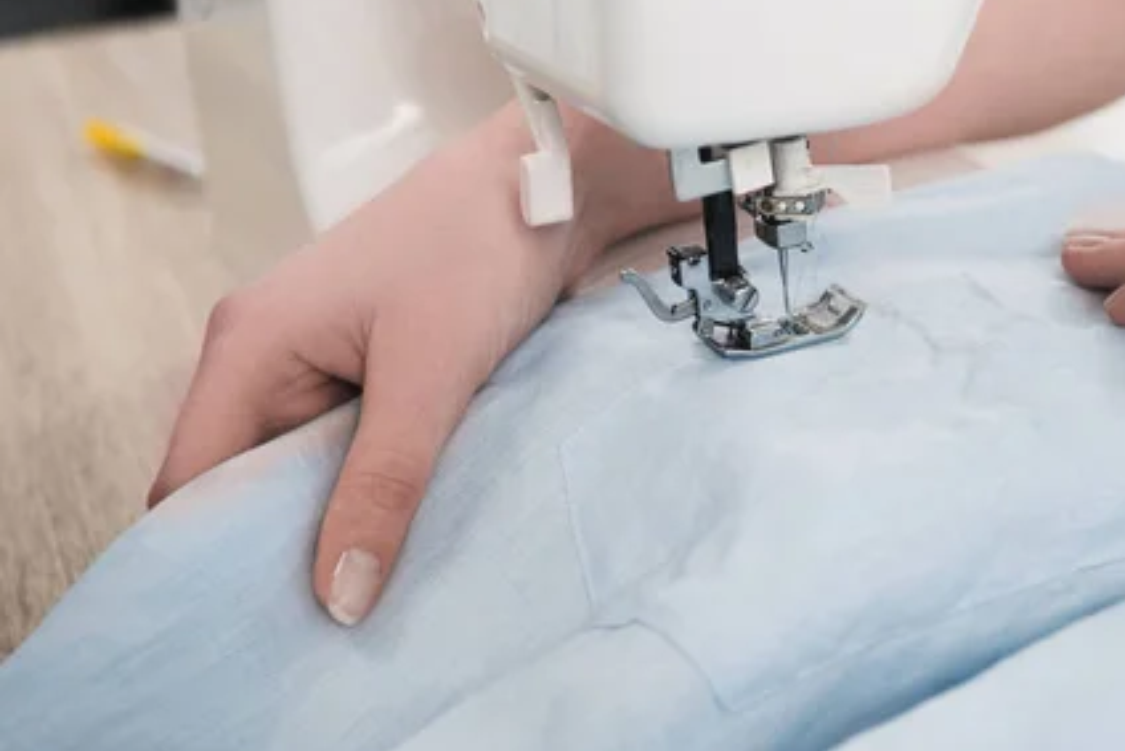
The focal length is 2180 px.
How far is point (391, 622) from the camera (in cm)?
42.3
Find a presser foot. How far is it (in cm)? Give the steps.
Position in the image: (738, 311)
Opposite edges: (619, 277), (847, 333)
Apparent span = √((847 - 619)² + (333 - 277)²) = 235 px
Physical span ≈ 4.6 cm
Depth = focal length × physical span / apparent span = 2180 × 4.6 / 235 = 42.7 cm
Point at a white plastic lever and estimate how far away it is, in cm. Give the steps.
Position in the image: (545, 160)
Opposite edges: (537, 88), (550, 221)
Apparent span = √((550 - 537)² + (221 - 88)²) = 134 px
Physical span ≈ 2.6 cm
Depth = focal length × physical span / apparent span = 2180 × 2.6 / 134 = 42.3 cm
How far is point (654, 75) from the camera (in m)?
0.37
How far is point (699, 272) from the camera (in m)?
0.43
